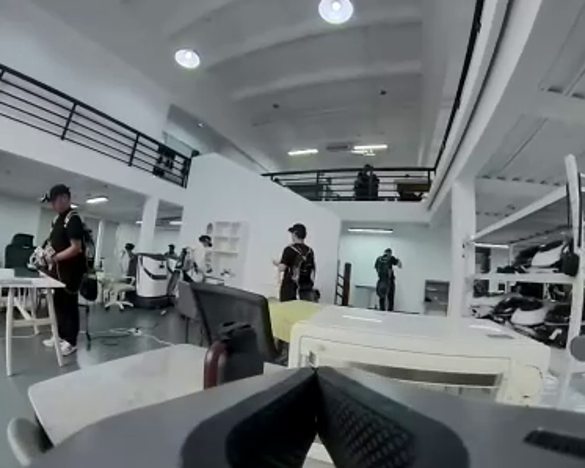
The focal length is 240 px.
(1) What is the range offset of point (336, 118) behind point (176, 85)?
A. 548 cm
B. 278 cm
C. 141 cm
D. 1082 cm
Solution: C.
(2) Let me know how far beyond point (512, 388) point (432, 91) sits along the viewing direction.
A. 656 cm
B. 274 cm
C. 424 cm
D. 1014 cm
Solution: C.
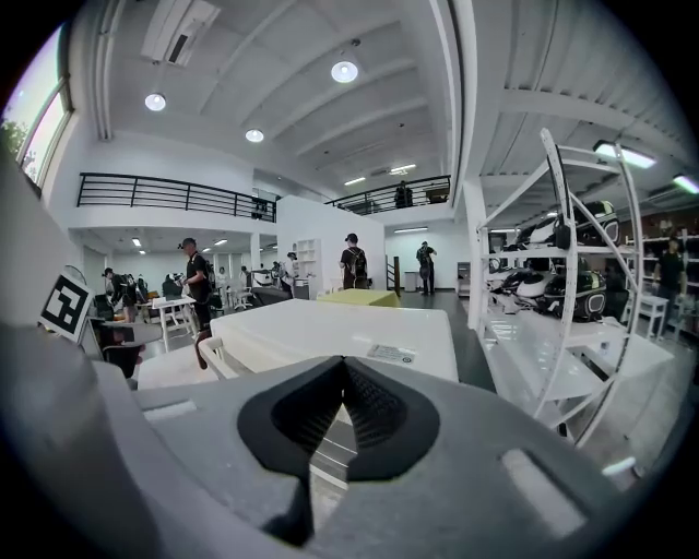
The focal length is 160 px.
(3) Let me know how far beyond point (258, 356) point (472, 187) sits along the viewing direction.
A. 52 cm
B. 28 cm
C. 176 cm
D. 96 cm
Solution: C.
